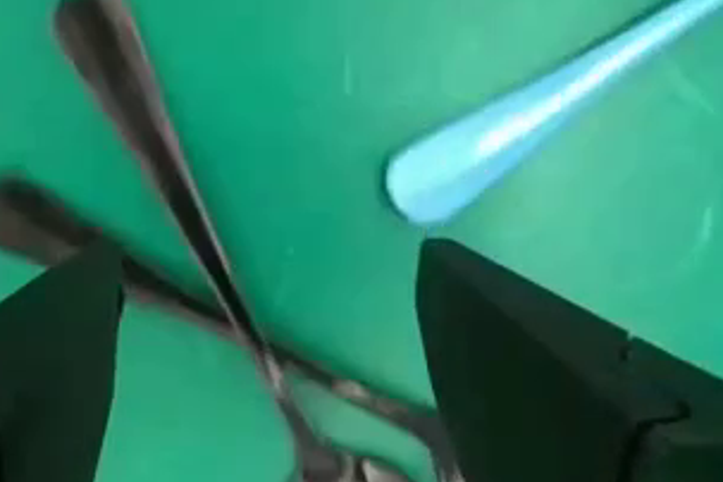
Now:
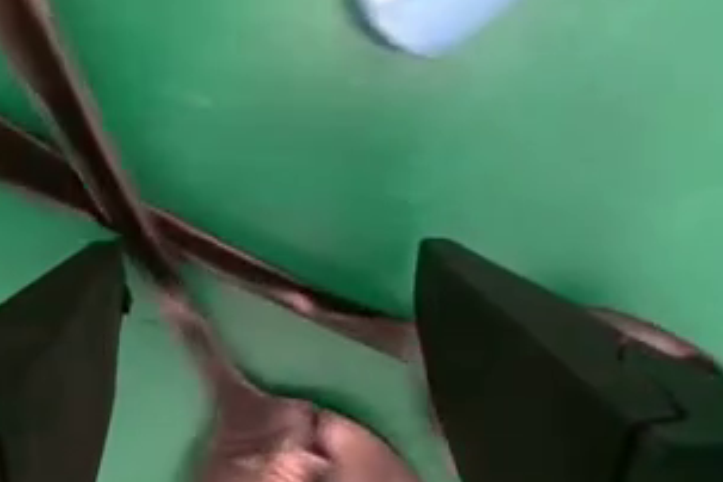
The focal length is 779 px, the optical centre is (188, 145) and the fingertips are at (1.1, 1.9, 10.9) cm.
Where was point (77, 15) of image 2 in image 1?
[220, 209]
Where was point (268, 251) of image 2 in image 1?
[340, 364]
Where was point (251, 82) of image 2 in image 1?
[321, 244]
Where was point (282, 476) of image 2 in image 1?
out of view
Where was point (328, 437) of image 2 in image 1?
[365, 471]
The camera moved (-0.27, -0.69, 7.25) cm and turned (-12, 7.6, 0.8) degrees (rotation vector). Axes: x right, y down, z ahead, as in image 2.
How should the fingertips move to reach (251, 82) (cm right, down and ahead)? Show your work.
Same point in image 1: (321, 244)
Lens distortion: small
Without the rotation = (321, 244) rotated by (12, -7.6, -0.8) degrees = (216, 79)
Parallax in x = 216 - 251 = -35 px
Pixels from centre = 216 - 188 = 28 px
Depth = (focal length * move right - pixels from centre * move ahead) / parallax = (779 * (-0.27) - 28 * 7.25) / (-35) = (-210.33 - 203) / (-35) = -413.33 / (-35) = 11.8 cm
Right of the camera = (x - centre x) * depth / focal length = (251 - 188) * 11.8 / 779 = 1.0 cm
Down from the camera = (y - centre y) * depth / focal length = (82 - 145) * 11.8 / 779 = -1.0 cm
From the fingertips = (right, down, depth) - fingertips = (1.0, -1.0, 11.8) - (1.1, 1.9, 10.9) = (-0.1, -2.9, 0.9) cm
Is that point where the fingertips would close? no
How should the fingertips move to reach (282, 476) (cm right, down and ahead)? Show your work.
Same point in image 1: out of view, so can't triangulate
Depth ~ 12.3 cm
Right of the camera = (x - centre x) * depth / focal length = (282 - 188) * 12.3 / 779 = 1.5 cm
Down from the camera = (y - centre y) * depth / focal length = (476 - 145) * 12.3 / 779 = 5.2 cm
From the fingertips = (right, down, depth) - fingertips = (1.5, 5.2, 12.3) - (1.1, 1.9, 10.9) = (0.4, 3.3, 1.4) cm
Is that point where the fingertips would close? no
